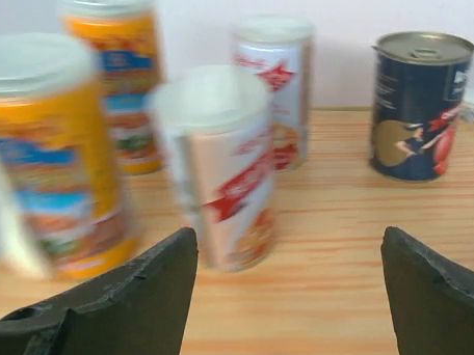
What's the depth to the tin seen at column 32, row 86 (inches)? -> 7.4
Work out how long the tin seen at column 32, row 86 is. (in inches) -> 5.8
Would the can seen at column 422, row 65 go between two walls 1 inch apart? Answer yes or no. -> No
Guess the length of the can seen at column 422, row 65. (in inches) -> 4.8
